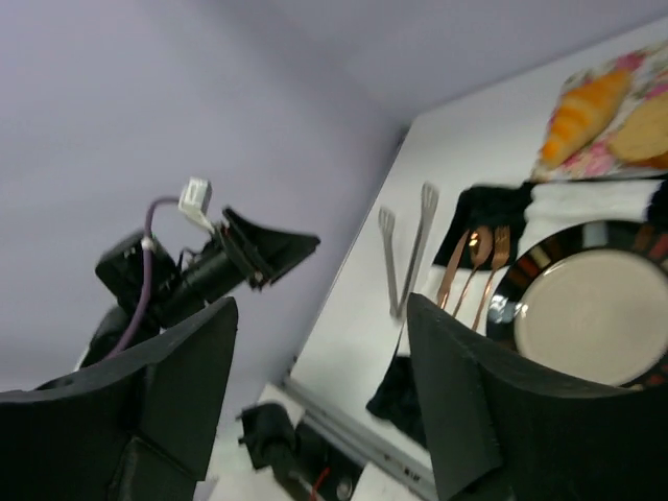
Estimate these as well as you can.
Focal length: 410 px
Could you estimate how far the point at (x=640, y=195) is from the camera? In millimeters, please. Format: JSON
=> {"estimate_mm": 439}
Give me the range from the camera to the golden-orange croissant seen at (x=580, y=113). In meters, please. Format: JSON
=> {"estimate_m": 0.546}
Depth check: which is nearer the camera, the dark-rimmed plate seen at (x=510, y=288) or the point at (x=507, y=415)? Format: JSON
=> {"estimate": "point at (x=507, y=415)"}
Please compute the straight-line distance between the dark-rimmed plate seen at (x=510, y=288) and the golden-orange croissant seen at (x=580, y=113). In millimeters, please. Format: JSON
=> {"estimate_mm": 259}
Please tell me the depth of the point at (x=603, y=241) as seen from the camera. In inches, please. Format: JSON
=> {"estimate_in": 17.6}
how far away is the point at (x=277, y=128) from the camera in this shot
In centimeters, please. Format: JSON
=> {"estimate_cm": 91.6}
